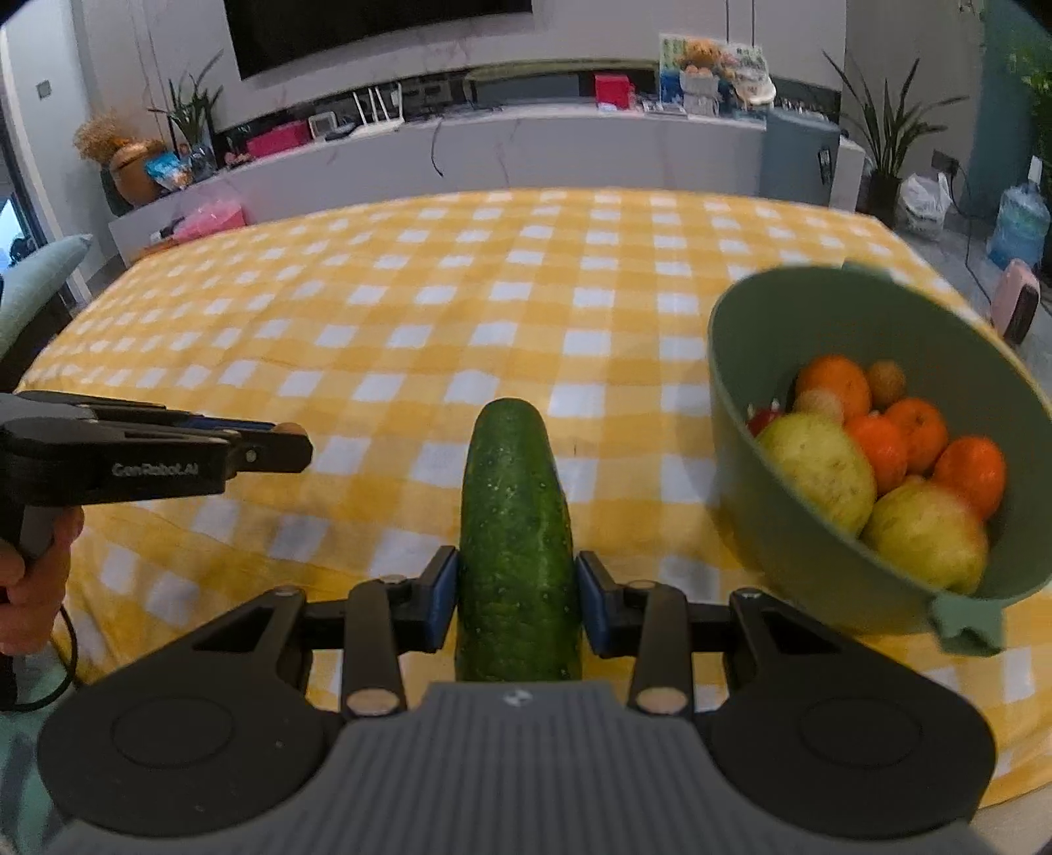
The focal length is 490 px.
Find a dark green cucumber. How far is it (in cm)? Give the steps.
Location: (516, 520)
Opposite edges: (459, 540), (572, 540)
Span in the image = 572 − 459 = 113 px
True span ≈ 3.2 cm
Distance from the camera = focal length × true span / span in the image = 490 × 3.2 / 113 = 13.9 cm
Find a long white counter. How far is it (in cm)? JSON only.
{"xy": [526, 150], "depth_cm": 147.5}
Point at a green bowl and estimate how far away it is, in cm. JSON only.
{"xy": [777, 525], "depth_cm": 15.1}
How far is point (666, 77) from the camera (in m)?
1.38
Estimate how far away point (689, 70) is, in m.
1.28
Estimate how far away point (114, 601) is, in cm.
20.2
